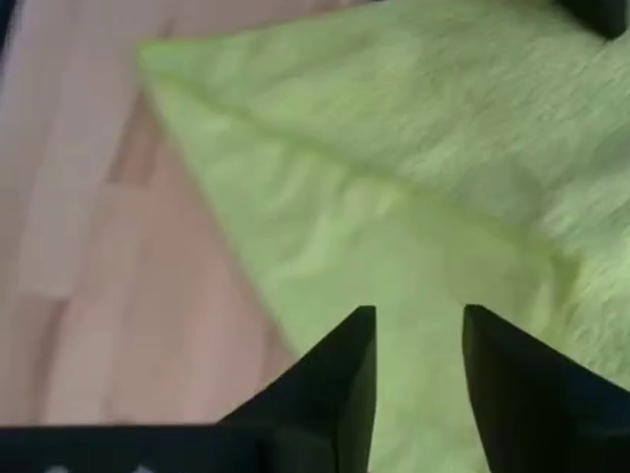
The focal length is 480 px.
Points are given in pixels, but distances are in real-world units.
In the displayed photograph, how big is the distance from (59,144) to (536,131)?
274 millimetres

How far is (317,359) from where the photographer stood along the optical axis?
78 millimetres

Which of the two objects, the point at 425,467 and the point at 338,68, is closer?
the point at 425,467

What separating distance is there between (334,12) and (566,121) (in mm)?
136

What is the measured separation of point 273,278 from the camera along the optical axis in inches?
9.67

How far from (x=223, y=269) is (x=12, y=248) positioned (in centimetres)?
14.1

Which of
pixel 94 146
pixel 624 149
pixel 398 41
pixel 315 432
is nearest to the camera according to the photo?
pixel 315 432

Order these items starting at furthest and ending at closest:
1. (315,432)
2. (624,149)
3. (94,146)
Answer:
(94,146), (624,149), (315,432)

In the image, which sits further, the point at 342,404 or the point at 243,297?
the point at 243,297

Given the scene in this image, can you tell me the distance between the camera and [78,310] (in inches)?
11.14

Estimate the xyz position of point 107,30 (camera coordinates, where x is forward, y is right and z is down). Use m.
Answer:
(0.314, -0.126, -0.127)

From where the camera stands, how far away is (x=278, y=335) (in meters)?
0.24

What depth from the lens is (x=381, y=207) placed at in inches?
9.14

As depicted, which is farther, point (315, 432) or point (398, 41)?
point (398, 41)

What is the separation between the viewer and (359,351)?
0.08 metres

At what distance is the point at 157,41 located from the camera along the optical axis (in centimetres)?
29.9

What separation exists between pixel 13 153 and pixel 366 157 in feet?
0.74

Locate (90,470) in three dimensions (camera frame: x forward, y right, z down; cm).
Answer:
(3.8, -1.7, 1.8)

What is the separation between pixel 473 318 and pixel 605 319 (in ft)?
0.44

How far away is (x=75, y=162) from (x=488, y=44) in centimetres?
24.3

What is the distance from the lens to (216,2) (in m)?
0.29

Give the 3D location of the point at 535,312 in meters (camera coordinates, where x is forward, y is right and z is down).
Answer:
(0.199, 0.098, 0.033)

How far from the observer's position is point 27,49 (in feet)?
1.09
